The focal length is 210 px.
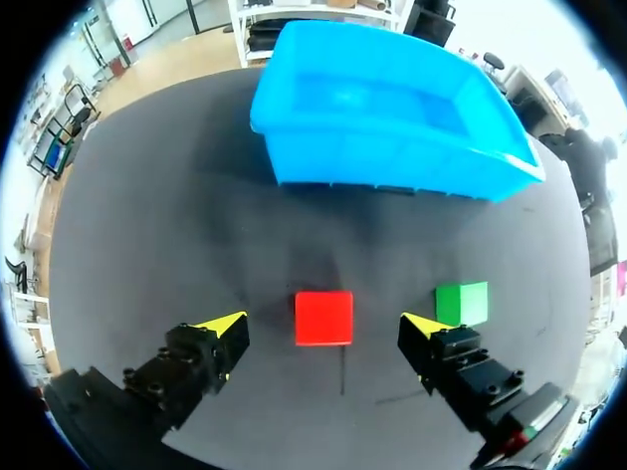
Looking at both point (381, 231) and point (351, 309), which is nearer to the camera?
point (351, 309)

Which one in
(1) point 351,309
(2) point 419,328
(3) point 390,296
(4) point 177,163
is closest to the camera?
(2) point 419,328

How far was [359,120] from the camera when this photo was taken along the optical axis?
8.4cm

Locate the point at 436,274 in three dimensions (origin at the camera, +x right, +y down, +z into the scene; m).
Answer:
(0.092, 0.029, 0.136)

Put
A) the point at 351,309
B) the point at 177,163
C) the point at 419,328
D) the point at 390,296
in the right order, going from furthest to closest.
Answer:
the point at 177,163 → the point at 390,296 → the point at 351,309 → the point at 419,328

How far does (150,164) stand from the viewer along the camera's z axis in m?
0.156

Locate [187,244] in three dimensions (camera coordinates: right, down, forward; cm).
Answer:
(-9.4, 0.6, 13.6)

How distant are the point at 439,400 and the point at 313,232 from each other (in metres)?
0.175

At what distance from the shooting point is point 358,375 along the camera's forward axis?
116 millimetres

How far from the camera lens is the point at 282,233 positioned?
141mm

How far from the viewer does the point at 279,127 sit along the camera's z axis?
0.088 meters

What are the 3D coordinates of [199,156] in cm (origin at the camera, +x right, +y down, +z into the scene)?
(-10.2, -7.0, 15.9)

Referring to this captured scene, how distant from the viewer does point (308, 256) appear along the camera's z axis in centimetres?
13.7

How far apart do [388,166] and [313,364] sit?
5.40 inches

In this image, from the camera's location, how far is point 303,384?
0.373 ft

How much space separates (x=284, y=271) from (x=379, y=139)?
0.320 ft

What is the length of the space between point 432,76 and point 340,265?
0.242 meters

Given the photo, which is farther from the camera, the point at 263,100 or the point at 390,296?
the point at 390,296

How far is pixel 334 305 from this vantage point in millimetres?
103

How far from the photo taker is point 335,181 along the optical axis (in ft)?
0.484

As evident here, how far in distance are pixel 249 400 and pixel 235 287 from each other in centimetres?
8.4

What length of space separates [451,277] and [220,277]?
0.171m

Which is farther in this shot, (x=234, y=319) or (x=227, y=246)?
(x=227, y=246)
